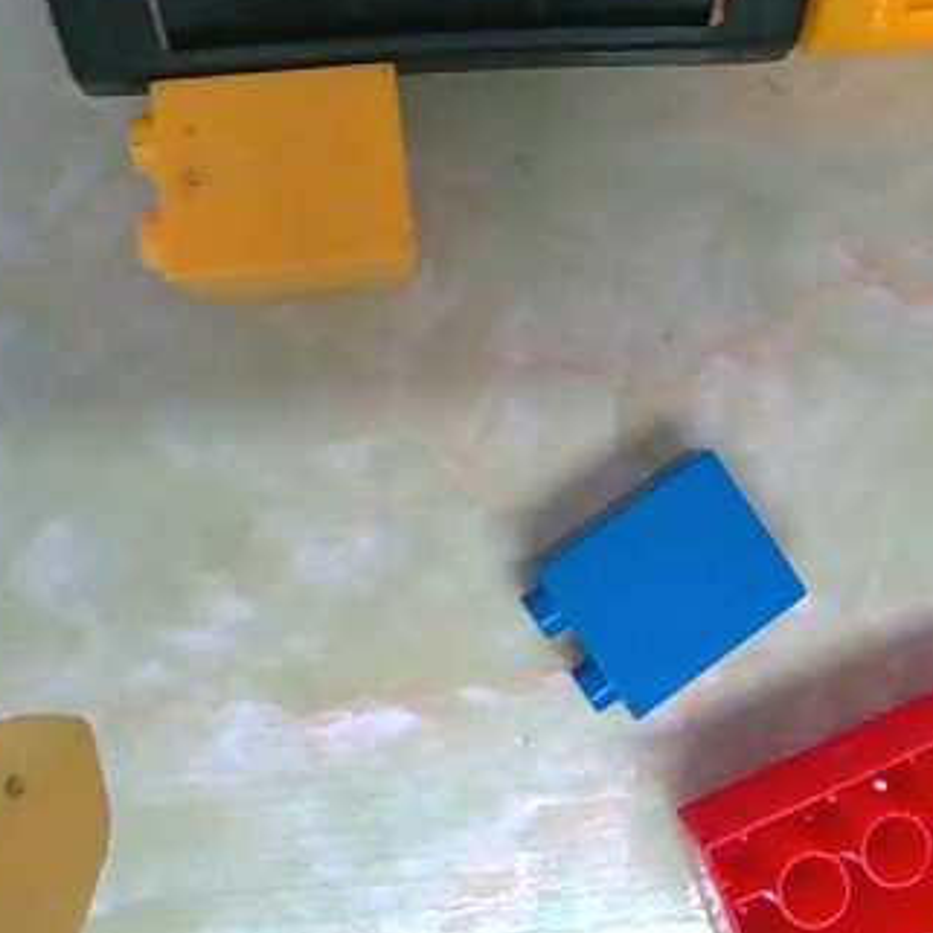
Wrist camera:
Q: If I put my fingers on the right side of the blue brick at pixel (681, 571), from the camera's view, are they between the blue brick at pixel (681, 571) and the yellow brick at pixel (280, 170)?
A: No
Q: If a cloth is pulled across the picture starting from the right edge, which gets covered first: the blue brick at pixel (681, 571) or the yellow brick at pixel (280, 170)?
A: The blue brick
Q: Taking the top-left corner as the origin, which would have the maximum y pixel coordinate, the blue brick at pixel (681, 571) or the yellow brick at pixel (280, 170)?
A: The blue brick
